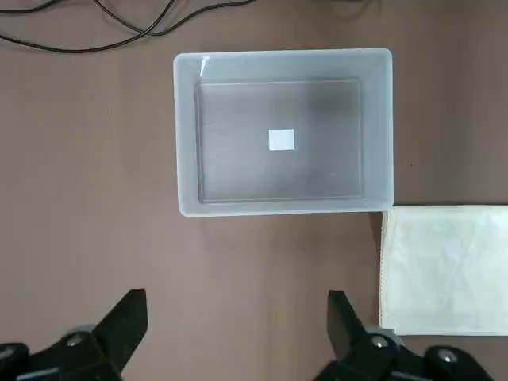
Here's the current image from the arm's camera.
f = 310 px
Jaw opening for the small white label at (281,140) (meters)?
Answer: Close to 0.046 m.
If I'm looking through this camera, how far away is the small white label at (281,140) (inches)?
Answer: 22.0 in or so.
